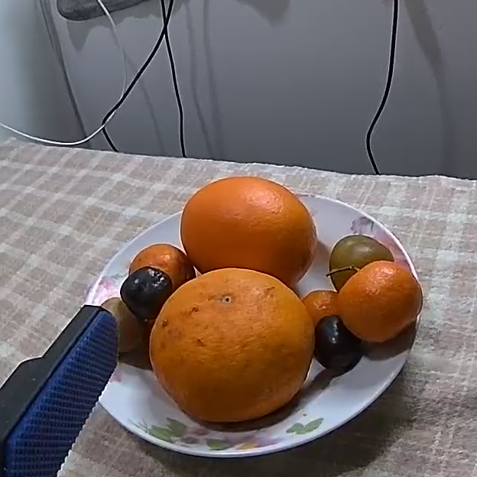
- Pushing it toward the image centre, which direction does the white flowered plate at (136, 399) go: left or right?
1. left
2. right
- 2
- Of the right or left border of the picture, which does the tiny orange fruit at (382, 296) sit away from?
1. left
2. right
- 1
